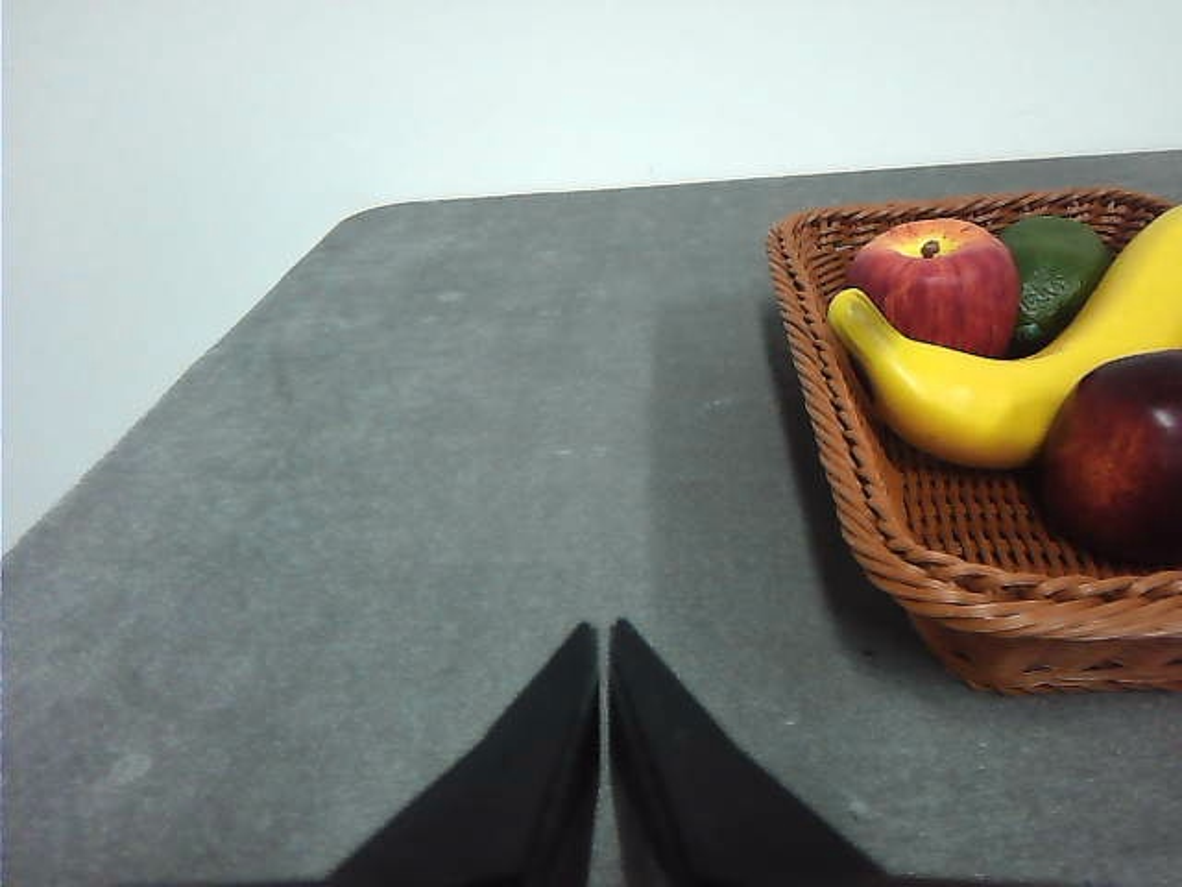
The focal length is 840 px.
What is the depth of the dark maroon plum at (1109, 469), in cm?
26.7
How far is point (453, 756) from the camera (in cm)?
24.5
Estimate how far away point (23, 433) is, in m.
0.849
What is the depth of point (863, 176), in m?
0.678
